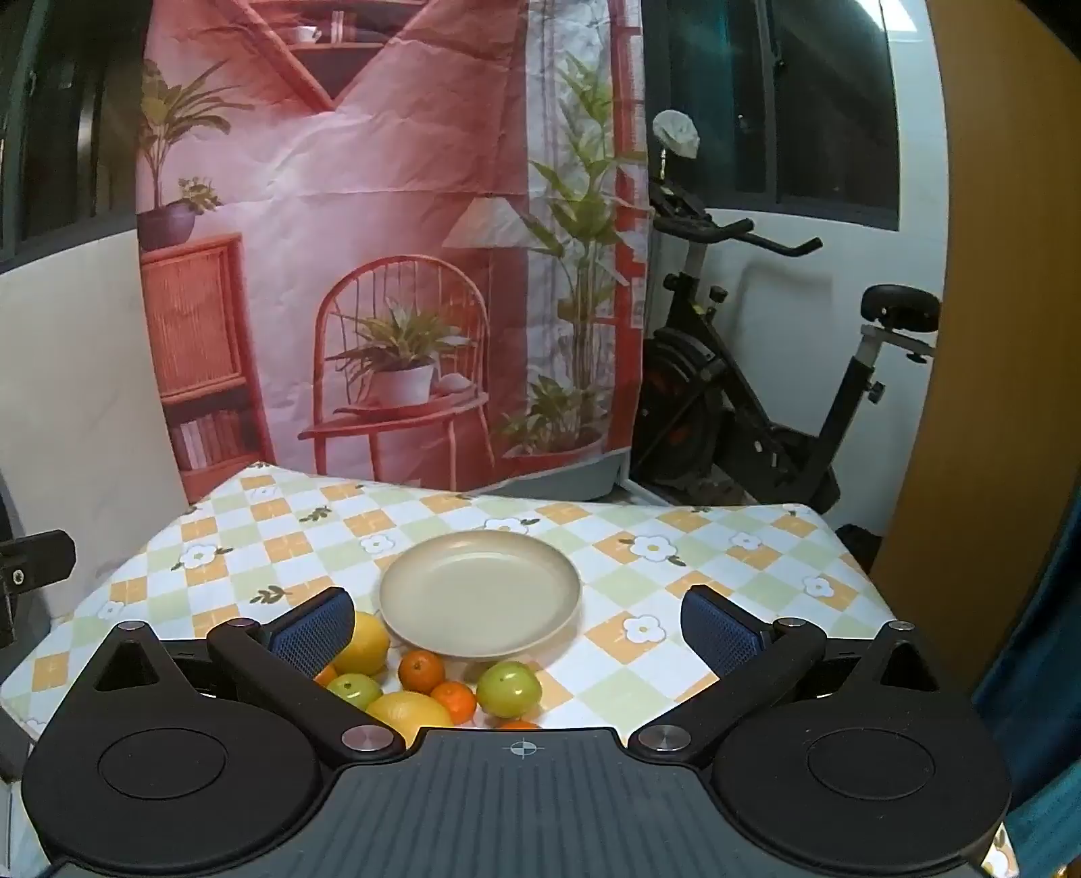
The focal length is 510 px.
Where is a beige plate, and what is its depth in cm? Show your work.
Pixel: (474, 592)
Edge pixels: (379, 594), (580, 594)
Size in pixels = 580 - 379 = 201 px
True size ≈ 19.6 cm
Depth = focal length * true size / size in pixels = 510 * 19.6 / 201 = 49.7 cm
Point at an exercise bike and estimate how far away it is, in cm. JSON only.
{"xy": [700, 422], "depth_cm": 141.9}
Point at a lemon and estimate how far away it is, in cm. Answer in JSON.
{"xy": [365, 654], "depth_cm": 37.6}
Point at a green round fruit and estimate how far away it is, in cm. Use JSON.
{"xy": [508, 690], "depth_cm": 34.9}
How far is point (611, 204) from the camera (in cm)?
119.3
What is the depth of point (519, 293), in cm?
116.3
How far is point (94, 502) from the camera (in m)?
1.002
